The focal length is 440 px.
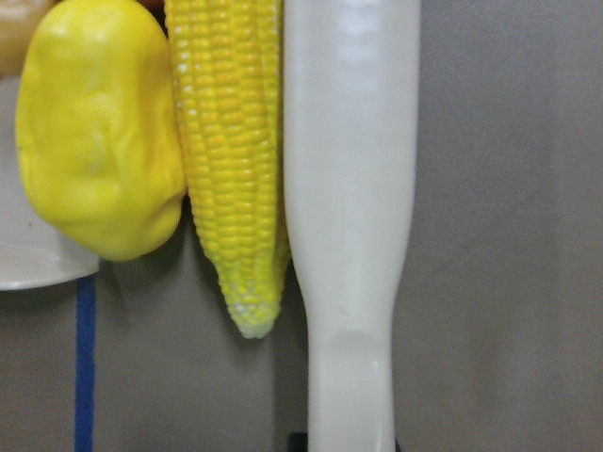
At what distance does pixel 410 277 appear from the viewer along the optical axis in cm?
18.1

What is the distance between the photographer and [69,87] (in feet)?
0.439

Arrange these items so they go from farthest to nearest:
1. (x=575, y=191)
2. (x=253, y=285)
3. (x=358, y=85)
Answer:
(x=575, y=191) → (x=253, y=285) → (x=358, y=85)

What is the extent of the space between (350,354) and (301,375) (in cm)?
7.7

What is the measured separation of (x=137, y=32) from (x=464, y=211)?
0.136 meters

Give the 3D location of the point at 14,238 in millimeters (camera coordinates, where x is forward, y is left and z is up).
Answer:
(197, 131, -6)

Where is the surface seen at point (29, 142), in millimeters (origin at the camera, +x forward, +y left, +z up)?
(141, 89, 27)

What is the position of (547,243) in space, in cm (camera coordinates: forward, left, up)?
(17.3, -9.8, -0.7)

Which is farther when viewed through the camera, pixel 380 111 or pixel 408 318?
pixel 408 318

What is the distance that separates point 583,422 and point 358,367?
0.122 metres

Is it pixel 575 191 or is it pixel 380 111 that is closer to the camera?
pixel 380 111

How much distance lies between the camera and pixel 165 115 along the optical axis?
151 mm

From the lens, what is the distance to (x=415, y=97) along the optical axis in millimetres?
127

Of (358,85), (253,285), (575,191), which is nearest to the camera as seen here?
(358,85)

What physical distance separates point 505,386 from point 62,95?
0.196 metres

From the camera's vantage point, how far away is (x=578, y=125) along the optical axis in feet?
0.552

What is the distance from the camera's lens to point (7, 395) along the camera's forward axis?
8.21 inches

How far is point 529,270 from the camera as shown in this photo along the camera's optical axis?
0.175m

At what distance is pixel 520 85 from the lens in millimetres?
170

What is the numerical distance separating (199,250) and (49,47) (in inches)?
3.69

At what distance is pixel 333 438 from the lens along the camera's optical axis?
118mm

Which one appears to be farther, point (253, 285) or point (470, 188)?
point (470, 188)

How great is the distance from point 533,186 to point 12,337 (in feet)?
0.792
